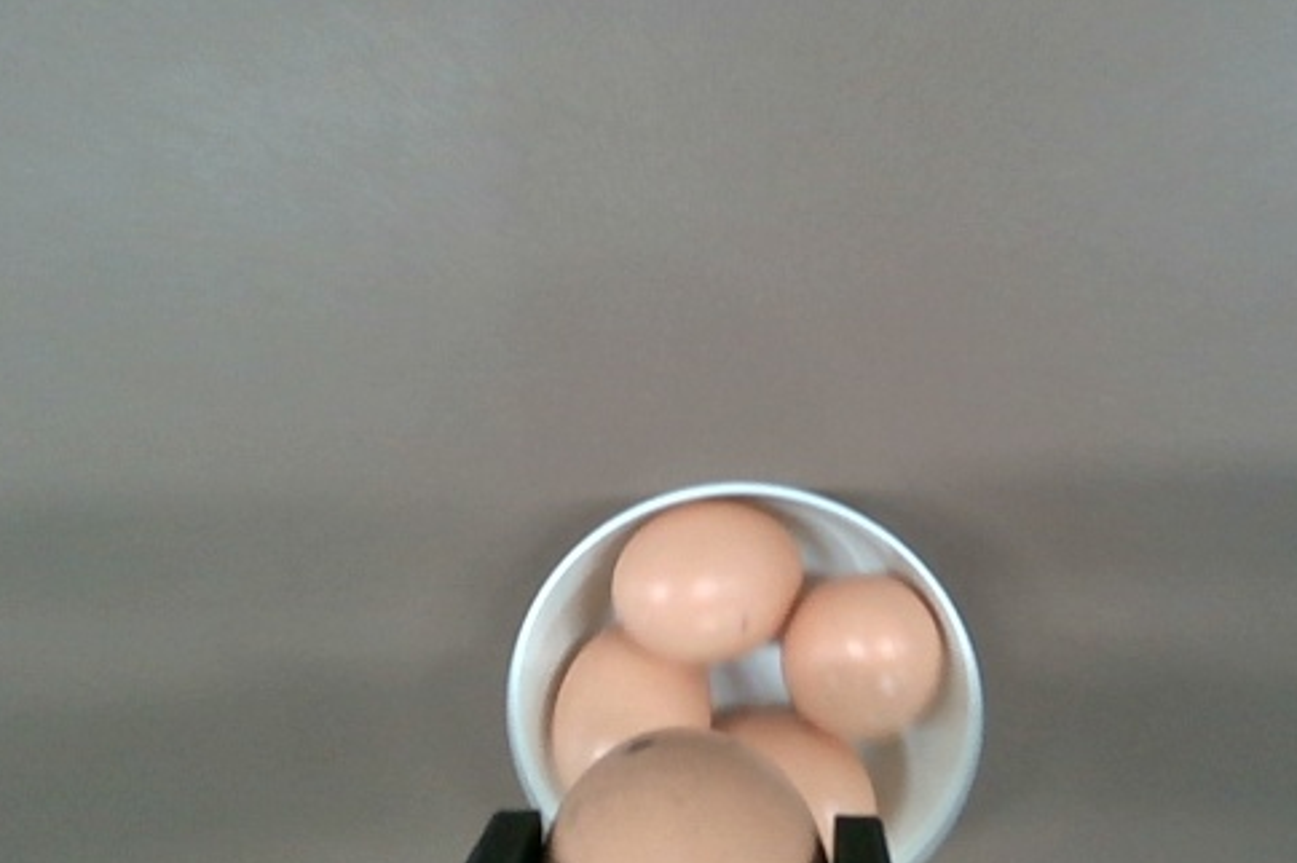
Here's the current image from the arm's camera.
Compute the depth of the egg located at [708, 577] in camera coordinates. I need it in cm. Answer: Its depth is about 25.0 cm.
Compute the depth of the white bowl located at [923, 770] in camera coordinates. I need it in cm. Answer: Its depth is about 27.3 cm.
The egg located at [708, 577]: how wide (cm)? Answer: It measures about 4.3 cm.
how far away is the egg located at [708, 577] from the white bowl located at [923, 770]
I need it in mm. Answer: 80 mm
